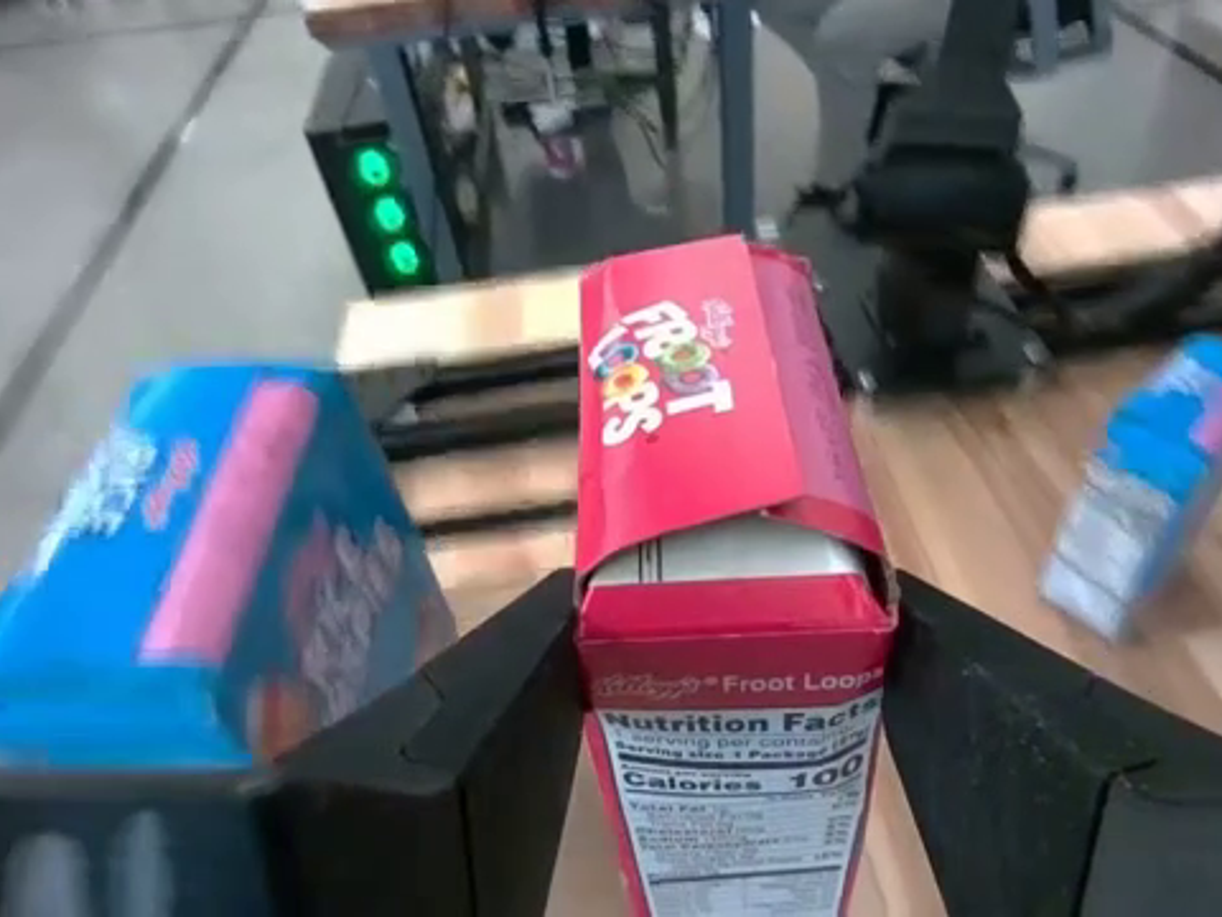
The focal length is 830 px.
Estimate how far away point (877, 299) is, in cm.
54.7
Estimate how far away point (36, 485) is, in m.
1.796
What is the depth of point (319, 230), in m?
2.479
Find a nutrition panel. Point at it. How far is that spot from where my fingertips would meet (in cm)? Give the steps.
Where the fingertips would meet: at (740, 609), depth ≈ 11.0 cm
Nutrition panel: at (731, 778), depth ≈ 11.2 cm
Ahead = object depth - fingertip depth = 11.2 - 11.0 = 0.2 cm
Right of the fingertips ≈ -0.1 cm
Down from the fingertips ≈ 2.4 cm
Total distance = sqrt(ahead^2 + right^2 + down^2) = sqrt(0.2^2 + (-0.1)^2 + 2.4^2) = 2.4 cm
